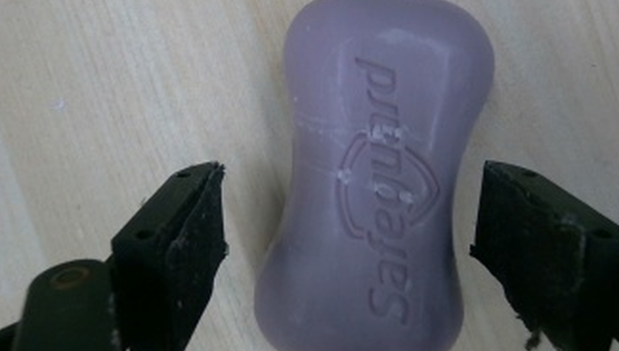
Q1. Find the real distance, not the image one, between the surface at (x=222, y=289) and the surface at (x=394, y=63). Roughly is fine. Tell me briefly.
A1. Around 8 cm, point to point.

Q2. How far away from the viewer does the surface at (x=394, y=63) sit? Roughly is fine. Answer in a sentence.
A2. It's roughly 9 cm from the lens.

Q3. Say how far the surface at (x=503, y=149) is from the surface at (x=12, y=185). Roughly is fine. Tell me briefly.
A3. Close to 15 cm.

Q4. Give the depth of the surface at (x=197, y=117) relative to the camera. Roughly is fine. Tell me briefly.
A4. About 13 cm from the camera.

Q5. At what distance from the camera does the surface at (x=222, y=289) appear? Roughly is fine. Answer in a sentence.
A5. The depth is 13 cm.

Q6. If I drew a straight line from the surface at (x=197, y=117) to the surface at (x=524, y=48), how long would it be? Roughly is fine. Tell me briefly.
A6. Somewhere around 10 cm.

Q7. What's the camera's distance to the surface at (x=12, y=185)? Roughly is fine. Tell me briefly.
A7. Maybe 13 cm.

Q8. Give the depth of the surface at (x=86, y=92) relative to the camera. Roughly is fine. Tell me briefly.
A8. Roughly 13 cm from the viewpoint.

